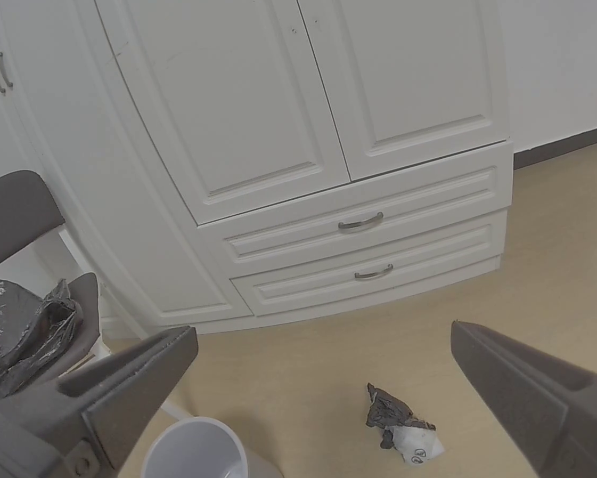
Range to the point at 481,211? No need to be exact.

24 inches.

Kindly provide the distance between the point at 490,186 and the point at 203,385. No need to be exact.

39 inches.

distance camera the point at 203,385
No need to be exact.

33 inches.

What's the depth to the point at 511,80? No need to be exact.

33 inches.

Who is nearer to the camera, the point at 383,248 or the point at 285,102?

The point at 285,102.

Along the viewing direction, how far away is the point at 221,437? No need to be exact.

20 inches.

